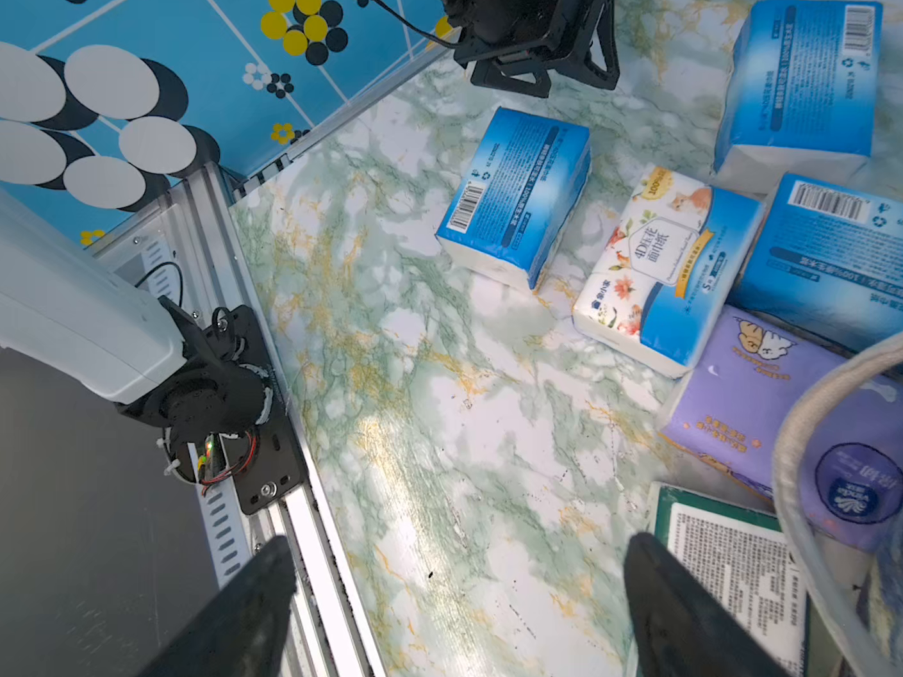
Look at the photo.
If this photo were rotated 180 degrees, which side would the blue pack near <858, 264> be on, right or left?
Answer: Left.
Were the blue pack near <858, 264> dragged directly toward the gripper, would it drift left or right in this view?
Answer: Left.
